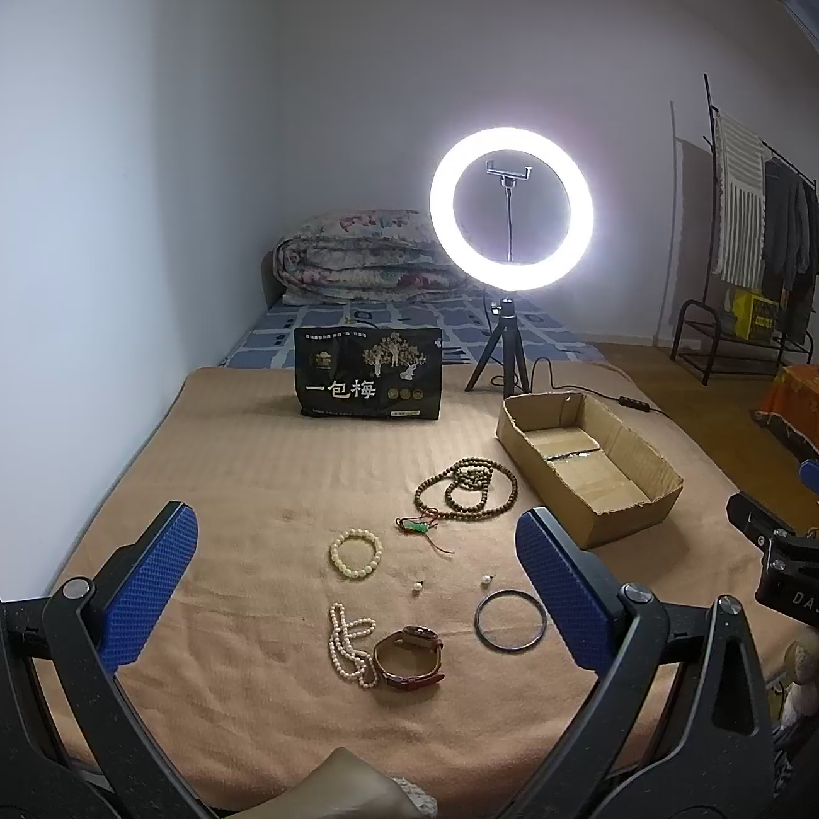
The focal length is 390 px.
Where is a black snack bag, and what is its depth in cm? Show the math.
Location: (349, 371)
Opposite edges: (295, 371), (441, 373)
Span in pixels = sqrt((441 - 295)^2 + (373 - 371)^2) = 146 px
Real span ≈ 23.4 cm
Distance from the camera = focal length * real span / span in pixels = 390 * 23.4 / 146 = 62.5 cm
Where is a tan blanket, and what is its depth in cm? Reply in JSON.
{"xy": [233, 681], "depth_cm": 25.5}
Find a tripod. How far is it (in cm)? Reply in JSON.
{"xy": [506, 331], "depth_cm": 60.2}
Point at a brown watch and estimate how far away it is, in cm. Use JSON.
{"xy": [412, 635], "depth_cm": 28.4}
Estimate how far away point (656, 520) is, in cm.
35.5
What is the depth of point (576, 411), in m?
0.565
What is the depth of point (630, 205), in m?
1.512
